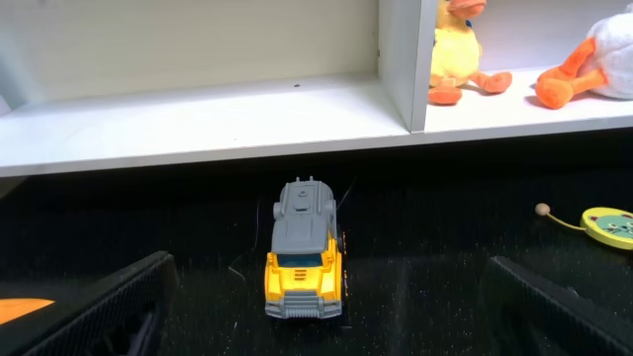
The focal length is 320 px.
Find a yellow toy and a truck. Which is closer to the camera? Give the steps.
Yellow toy: pixel (458, 50), depth: about 34.4 cm
Truck: pixel (307, 275), depth: about 22.7 cm
Comparison: 22.7 < 34.4
Closer to the camera: truck
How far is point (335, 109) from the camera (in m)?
0.354
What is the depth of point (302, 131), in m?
0.319
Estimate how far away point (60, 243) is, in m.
0.353
